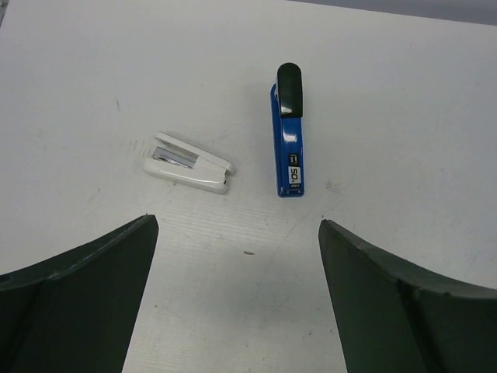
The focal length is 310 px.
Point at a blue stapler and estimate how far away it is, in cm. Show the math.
Location: (287, 89)
Edge pixels: (285, 64), (288, 196)
Size in pixels = sqrt((288 - 285)**2 + (196 - 64)**2) = 132 px
True size ~ 15.0 cm
Depth = focal length * true size / size in pixels = 310 * 15.0 / 132 = 35.2 cm
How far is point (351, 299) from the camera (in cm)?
10.1
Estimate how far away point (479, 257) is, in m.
0.356
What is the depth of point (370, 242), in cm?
36.2
